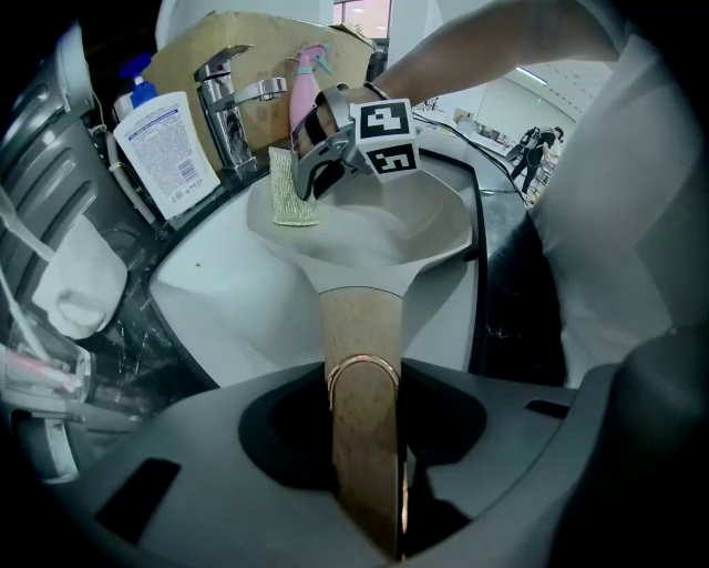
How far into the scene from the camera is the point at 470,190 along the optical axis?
0.730 ft

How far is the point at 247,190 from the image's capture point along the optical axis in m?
0.20

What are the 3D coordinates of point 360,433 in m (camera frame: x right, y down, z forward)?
(0.002, 0.073, 0.064)

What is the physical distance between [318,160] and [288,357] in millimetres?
230

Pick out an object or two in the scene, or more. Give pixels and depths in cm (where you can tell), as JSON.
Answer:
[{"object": "chrome faucet", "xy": [233, 100]}, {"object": "wooden handle", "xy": [358, 332]}, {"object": "scrubber", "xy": [289, 190], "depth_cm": 23.5}]

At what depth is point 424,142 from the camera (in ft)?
1.08

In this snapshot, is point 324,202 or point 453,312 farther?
point 324,202

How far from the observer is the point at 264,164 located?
21.7 centimetres

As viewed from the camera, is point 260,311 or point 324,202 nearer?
point 260,311

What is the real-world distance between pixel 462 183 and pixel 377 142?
194 millimetres

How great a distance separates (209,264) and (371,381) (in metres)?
0.24

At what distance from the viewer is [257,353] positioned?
136mm

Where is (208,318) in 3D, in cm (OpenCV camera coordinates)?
(-16.5, 4.3, 15.0)

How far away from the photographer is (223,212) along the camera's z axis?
18.4 cm

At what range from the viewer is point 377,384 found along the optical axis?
3.06 inches

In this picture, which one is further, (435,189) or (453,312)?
(435,189)

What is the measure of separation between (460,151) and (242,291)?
1.763ft

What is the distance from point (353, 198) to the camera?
0.31 meters
